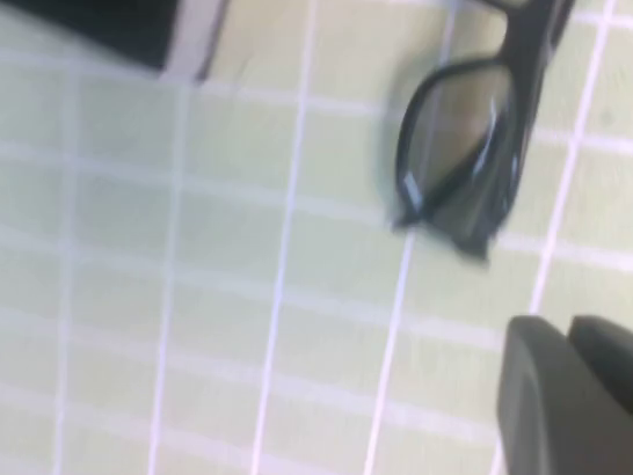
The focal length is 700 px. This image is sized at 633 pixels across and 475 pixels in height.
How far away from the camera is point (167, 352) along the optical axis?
1.012 ft

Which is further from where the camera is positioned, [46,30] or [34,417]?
[34,417]

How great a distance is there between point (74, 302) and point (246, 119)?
11.5 centimetres

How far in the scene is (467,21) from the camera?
245mm

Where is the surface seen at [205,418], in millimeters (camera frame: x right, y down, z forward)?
(-49, 81, 313)

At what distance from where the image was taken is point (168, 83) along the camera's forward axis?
27.9 centimetres

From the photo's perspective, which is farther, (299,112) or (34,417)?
(34,417)

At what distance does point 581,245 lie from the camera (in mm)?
256

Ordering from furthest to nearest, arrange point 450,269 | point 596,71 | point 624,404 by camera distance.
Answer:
1. point 450,269
2. point 596,71
3. point 624,404

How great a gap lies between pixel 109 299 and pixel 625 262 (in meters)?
0.21

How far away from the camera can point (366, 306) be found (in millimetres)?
282

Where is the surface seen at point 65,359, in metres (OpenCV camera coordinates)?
(-0.115, 0.056, 0.320)

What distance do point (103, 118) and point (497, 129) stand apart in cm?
15.4

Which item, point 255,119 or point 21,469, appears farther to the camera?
point 21,469

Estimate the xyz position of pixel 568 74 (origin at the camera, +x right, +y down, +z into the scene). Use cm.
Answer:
(8.5, -5.5, 24.2)

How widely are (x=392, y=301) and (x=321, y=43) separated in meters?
0.10

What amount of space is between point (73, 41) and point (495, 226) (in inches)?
6.99

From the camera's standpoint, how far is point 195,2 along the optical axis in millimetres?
242

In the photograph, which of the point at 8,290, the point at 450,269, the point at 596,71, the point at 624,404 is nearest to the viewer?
the point at 624,404

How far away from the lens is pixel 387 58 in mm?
255

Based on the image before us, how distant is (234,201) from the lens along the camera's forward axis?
0.936 feet

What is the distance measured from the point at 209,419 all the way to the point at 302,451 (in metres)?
0.04

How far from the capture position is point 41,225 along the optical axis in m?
0.30
